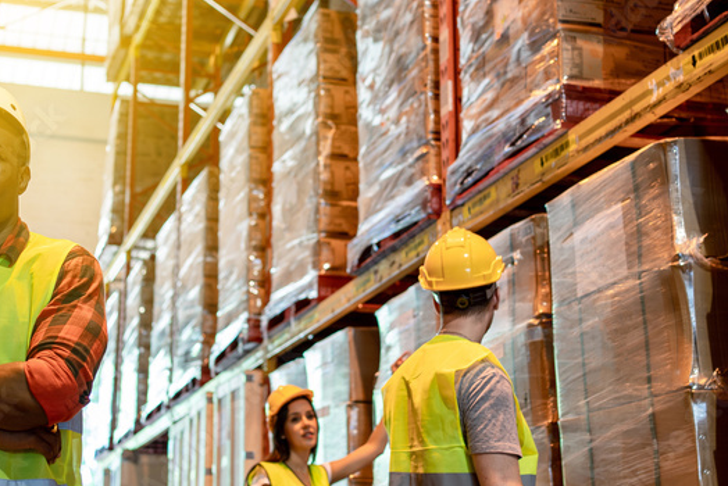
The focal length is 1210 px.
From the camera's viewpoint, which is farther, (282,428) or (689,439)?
(282,428)

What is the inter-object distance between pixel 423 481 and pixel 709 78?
4.53ft

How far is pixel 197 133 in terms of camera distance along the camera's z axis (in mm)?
9684

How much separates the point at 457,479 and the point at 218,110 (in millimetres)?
6455

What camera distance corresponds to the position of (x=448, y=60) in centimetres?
503

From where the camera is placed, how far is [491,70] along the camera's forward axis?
4502 millimetres

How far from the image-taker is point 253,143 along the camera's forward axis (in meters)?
7.85

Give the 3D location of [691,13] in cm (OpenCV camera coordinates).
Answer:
(91, -64, 345)

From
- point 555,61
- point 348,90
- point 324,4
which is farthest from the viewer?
point 324,4

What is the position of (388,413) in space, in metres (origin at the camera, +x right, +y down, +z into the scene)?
(0.06, 0.46, 3.26)

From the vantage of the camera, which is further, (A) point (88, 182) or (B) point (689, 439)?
(A) point (88, 182)

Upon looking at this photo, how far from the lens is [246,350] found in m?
7.83

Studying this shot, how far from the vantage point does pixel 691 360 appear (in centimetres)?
315

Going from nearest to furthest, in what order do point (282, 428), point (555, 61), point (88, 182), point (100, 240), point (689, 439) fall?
point (689, 439) < point (555, 61) < point (282, 428) < point (100, 240) < point (88, 182)

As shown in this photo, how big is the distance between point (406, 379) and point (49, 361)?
1.37 metres

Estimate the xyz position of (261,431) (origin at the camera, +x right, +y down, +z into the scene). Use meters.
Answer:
(-0.64, 1.17, 7.49)

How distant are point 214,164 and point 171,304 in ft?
4.10

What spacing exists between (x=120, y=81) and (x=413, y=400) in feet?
38.6

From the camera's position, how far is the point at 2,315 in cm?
209

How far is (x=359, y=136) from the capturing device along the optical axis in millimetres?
6044

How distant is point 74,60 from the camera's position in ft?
58.2

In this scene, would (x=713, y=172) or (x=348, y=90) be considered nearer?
(x=713, y=172)

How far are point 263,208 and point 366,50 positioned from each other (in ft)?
6.91
